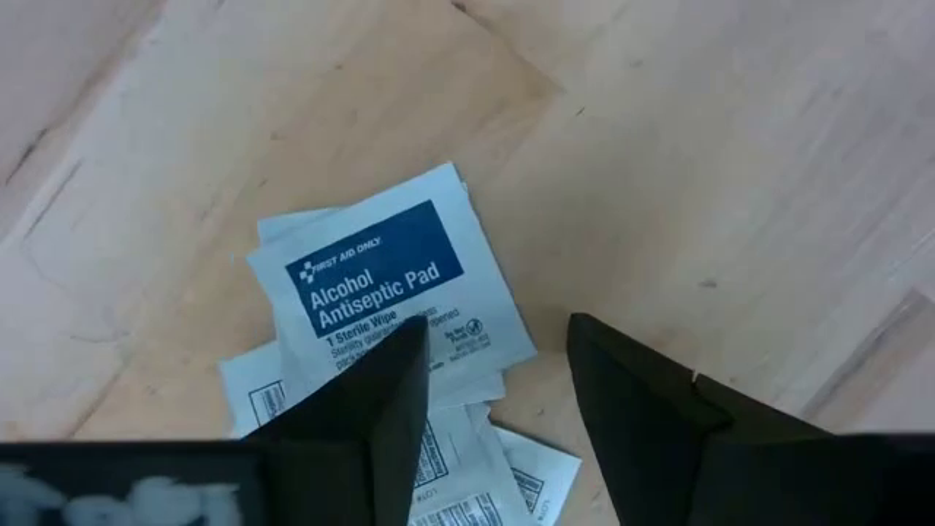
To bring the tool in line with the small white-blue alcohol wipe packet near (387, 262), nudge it left.
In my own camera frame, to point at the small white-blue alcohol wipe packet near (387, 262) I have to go up.
